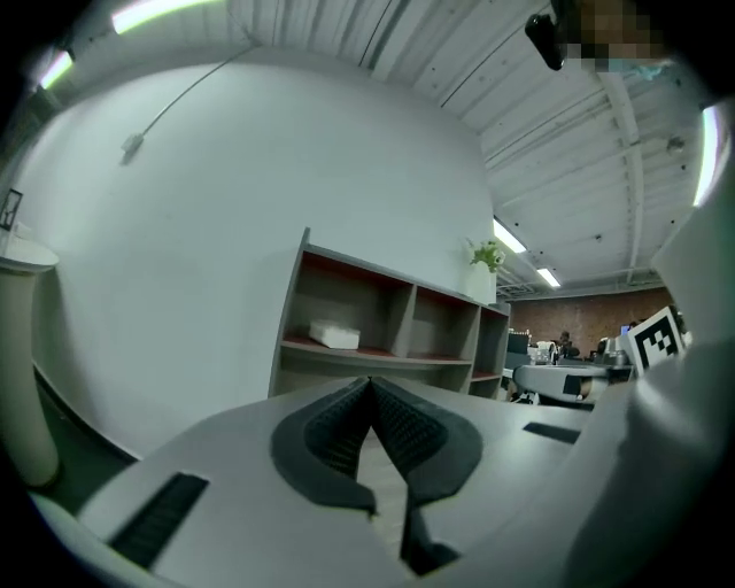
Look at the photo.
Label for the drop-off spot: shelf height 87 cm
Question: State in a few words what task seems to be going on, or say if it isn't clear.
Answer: Unclear; gripper held facing a shelf

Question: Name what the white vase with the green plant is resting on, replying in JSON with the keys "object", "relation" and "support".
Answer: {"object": "white vase with green plant", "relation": "on", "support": "grey shelf unit"}

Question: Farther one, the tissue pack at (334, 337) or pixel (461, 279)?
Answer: Pixel (461, 279)

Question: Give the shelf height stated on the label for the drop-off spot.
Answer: 87 cm

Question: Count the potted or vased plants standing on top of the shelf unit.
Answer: One plant

